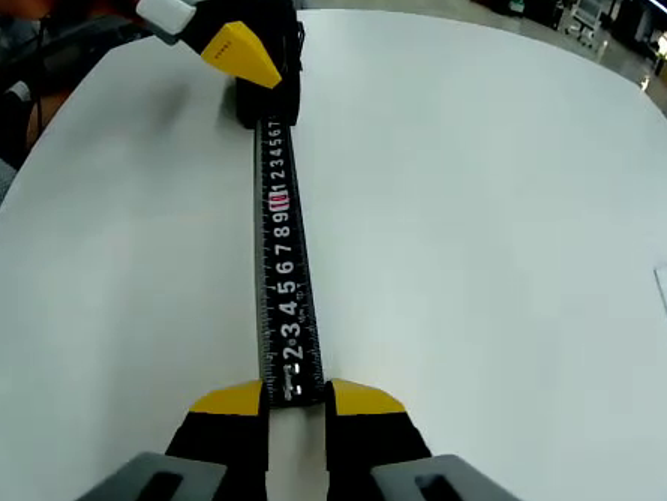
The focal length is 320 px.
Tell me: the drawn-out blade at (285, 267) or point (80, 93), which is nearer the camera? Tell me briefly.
Looks like the drawn-out blade at (285, 267).
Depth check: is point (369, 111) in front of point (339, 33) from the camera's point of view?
yes
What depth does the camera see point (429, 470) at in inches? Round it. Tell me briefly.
About 2 inches.
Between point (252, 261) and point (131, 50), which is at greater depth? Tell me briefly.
Probably point (131, 50).
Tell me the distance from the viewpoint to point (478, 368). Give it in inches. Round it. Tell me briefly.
About 5 inches from the camera.
